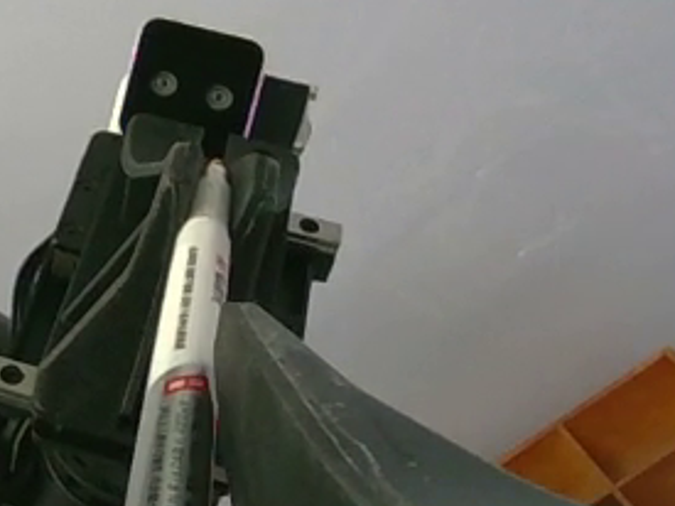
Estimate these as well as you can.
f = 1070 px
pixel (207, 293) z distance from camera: 17.0 cm.
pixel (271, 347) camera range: 12.7 cm.
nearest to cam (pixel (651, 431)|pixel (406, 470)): Pixel (406, 470).
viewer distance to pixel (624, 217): 77.9 cm.
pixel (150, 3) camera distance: 68.4 cm.
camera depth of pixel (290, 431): 10.3 cm.
